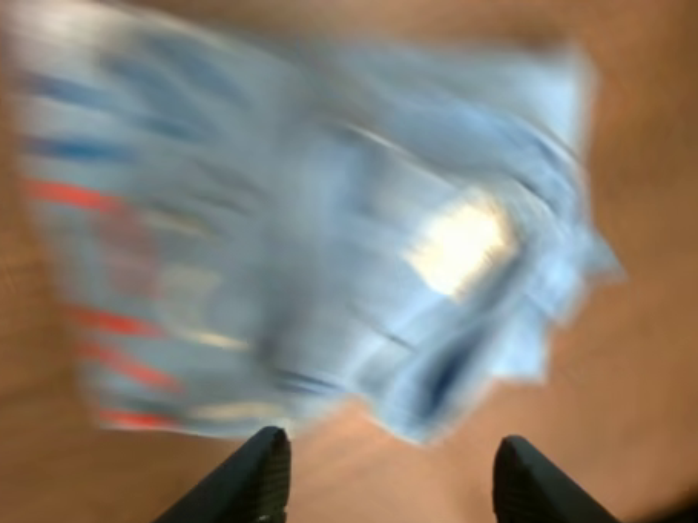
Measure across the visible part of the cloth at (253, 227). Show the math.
Physical span ≈ 29.2 cm
Opposite edges: (37, 208), (614, 260)
Apparent span = √((614 - 37)² + (260 - 208)²) = 579 px
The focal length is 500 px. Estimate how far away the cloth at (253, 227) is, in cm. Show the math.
Depth = focal length × physical span / apparent span = 500 × 29.2 / 579 = 25.2 cm
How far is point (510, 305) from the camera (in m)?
0.284
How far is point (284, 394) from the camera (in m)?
0.278
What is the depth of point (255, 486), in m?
0.073
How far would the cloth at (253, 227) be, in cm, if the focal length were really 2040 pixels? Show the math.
Depth = focal length × physical span / apparent span = 2040 × 29.2 / 579 = 102.9 cm
